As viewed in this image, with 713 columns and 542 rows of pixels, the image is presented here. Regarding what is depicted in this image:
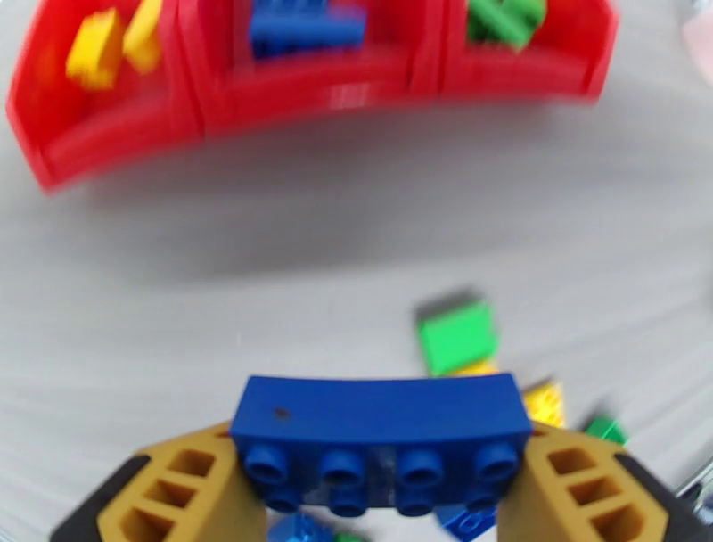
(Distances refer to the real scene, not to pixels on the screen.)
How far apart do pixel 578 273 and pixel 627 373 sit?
0.326ft

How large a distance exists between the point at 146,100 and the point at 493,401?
0.244 meters

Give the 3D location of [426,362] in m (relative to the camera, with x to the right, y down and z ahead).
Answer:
(0.030, 0.057, 0.205)

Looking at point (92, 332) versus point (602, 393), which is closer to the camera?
point (92, 332)

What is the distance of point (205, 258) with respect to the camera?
7.54 inches

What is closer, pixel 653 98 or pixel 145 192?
pixel 145 192

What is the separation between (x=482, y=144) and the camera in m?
0.213

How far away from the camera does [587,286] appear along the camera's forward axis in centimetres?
22.1

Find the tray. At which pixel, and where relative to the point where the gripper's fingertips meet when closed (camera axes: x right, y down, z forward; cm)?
(312, 90), offset (-3.2, -13.0, 7.4)

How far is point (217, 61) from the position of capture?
0.511 feet

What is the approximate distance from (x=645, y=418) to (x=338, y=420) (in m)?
0.310

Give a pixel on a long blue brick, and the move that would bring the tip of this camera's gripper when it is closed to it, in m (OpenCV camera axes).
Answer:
(379, 428), offset (-0.001, -0.017, -0.025)

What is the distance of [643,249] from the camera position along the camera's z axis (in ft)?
0.752

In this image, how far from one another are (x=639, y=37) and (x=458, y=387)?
39.8cm

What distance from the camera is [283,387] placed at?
0.245ft

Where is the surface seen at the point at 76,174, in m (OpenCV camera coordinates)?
(-0.170, -0.049, 0.153)

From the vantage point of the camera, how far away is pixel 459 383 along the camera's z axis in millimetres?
76

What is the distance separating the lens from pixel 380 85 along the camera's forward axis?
170 millimetres

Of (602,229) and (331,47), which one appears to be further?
(602,229)
